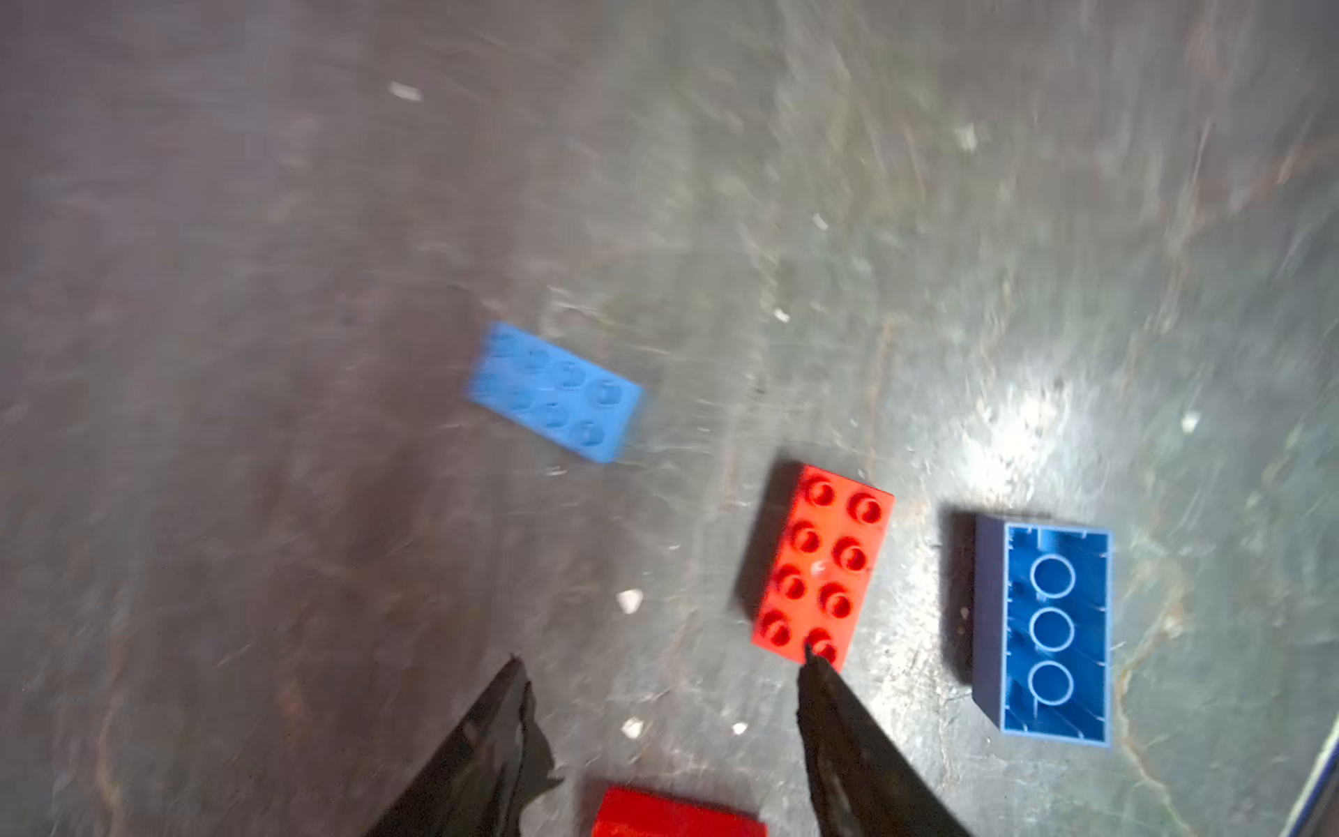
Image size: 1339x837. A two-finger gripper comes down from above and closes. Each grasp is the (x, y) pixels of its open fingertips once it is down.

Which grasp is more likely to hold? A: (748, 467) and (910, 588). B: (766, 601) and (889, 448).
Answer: A

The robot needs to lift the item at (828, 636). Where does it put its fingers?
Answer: [[747, 534], [888, 587]]

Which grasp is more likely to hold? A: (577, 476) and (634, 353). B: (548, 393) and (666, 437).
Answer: A

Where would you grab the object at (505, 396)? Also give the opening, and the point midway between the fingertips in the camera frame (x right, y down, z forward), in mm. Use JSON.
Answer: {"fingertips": [[539, 455], [591, 333]], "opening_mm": 53, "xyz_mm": [-42, -8, 199]}

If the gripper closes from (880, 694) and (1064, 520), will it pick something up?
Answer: No

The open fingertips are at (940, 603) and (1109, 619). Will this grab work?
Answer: Yes

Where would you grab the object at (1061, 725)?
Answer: [[925, 598], [1126, 593]]

